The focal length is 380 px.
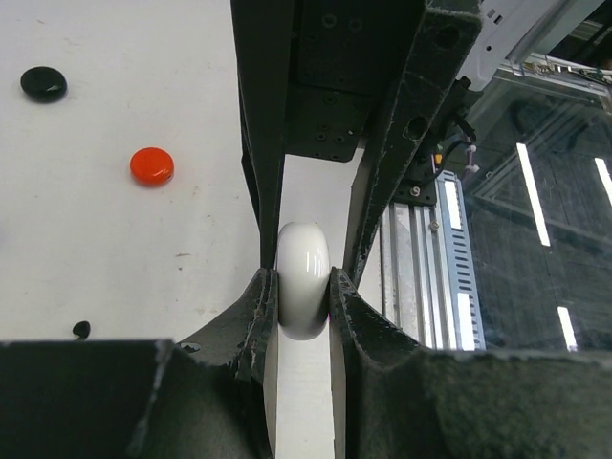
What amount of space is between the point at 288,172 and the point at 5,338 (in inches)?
13.64

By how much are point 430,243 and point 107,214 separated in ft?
1.309

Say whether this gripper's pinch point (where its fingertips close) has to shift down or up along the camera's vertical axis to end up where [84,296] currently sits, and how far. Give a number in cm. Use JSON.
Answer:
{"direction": "down", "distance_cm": 4.6}

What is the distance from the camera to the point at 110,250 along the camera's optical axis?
0.401 meters

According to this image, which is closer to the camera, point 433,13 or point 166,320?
point 433,13

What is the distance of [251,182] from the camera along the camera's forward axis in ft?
0.642

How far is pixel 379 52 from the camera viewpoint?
0.146 metres

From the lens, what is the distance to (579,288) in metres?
0.522

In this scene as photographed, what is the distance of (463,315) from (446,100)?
10.17 inches

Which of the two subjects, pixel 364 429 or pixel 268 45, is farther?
pixel 268 45

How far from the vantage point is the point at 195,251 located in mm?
421

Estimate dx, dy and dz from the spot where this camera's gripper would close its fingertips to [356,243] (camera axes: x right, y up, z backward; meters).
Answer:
(0.022, 0.014, -0.015)

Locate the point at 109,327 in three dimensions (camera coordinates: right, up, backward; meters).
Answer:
(-0.194, -0.093, -0.367)

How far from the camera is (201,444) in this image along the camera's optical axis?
0.167ft

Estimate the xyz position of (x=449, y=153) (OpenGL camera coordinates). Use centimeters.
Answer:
(21.2, 11.8, -55.3)

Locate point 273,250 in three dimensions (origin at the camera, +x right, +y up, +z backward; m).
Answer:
(-0.014, -0.007, -0.163)

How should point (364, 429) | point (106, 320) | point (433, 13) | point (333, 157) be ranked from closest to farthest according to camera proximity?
1. point (364, 429)
2. point (433, 13)
3. point (333, 157)
4. point (106, 320)

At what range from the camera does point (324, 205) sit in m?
0.487

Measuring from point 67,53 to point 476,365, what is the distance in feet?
2.107

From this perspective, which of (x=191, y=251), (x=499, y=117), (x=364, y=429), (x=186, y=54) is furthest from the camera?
(x=499, y=117)

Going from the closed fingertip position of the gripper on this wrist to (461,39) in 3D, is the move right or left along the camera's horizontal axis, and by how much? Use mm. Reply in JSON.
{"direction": "right", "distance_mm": 52}

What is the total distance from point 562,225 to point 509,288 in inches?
6.60

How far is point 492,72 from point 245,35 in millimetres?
379

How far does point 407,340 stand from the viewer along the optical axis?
0.259 feet

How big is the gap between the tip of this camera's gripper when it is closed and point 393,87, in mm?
81

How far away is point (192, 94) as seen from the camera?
1.718ft

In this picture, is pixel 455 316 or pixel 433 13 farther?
pixel 455 316
